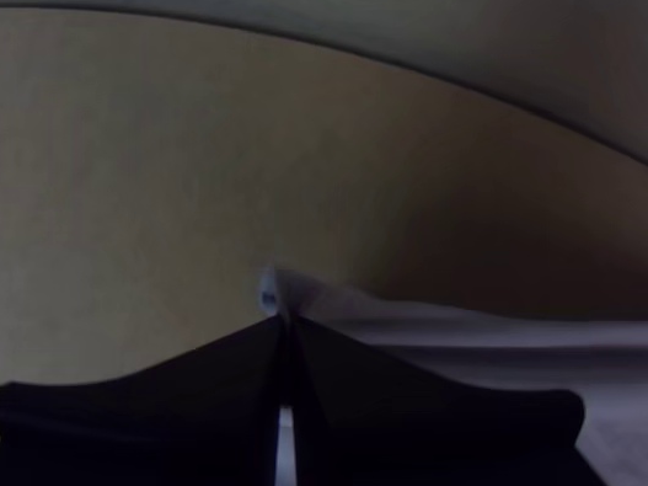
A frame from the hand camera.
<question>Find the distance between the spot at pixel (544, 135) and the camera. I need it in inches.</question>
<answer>Roughly 11.2 in.</answer>
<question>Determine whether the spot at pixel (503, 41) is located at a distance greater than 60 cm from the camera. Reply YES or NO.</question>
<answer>NO.</answer>
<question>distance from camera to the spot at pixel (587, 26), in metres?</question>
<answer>Roughly 0.205 m.</answer>
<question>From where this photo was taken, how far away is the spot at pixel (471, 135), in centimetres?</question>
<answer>Roughly 26.5 cm.</answer>
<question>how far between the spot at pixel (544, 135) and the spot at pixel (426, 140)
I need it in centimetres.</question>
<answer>Roughly 11.0 cm.</answer>
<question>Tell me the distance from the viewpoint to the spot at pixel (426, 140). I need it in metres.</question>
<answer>Roughly 0.254 m.</answer>
